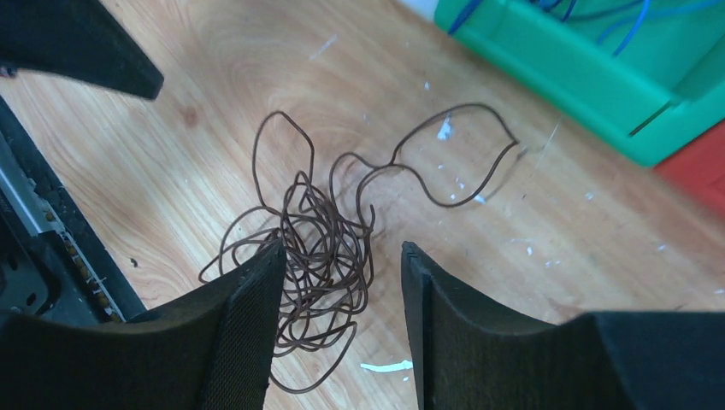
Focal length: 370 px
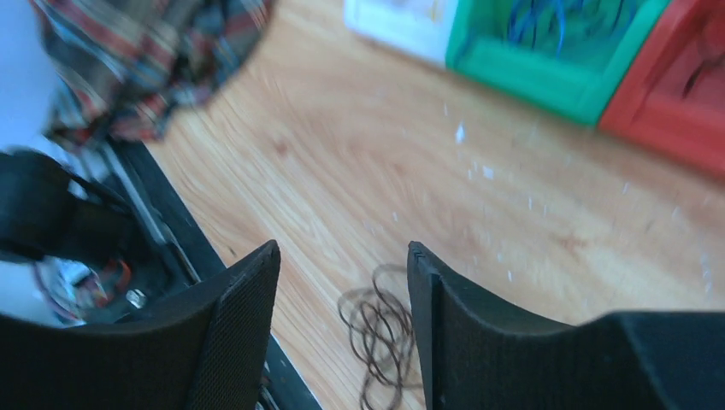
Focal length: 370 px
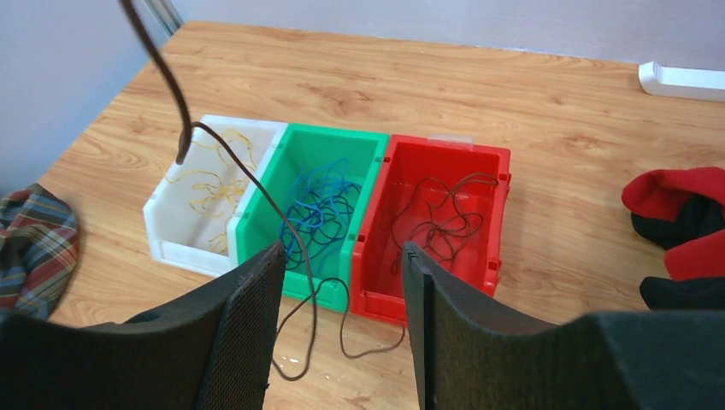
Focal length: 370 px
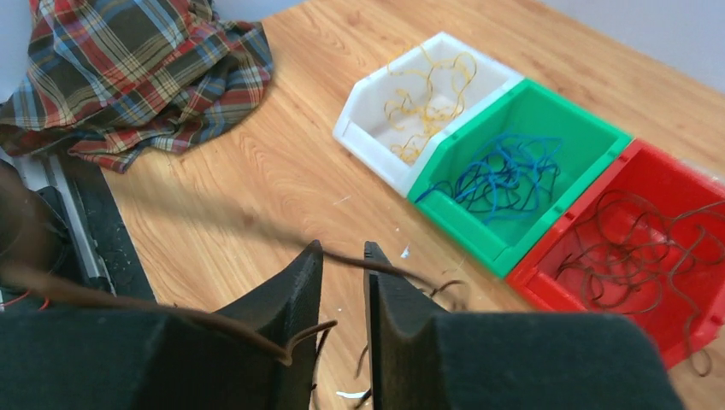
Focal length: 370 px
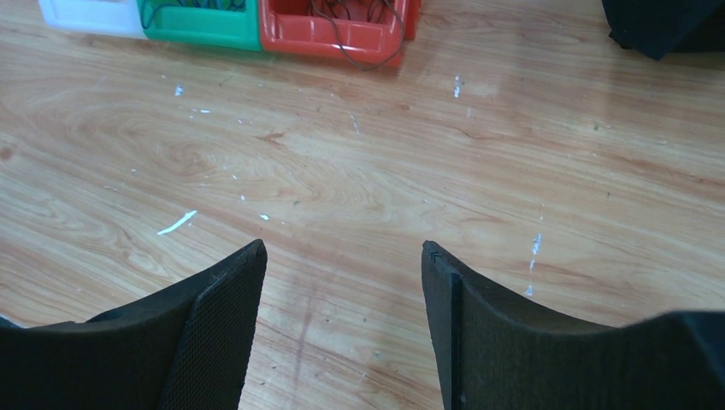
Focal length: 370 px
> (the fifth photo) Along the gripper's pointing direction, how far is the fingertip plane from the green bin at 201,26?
~9.5 in.
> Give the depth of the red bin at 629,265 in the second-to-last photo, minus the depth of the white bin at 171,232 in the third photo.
-2.7 in.
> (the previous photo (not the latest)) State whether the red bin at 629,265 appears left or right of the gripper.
Right.
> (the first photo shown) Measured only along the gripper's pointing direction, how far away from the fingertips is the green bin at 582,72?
~2.3 in.
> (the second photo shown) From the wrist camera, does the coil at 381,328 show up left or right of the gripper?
Right.
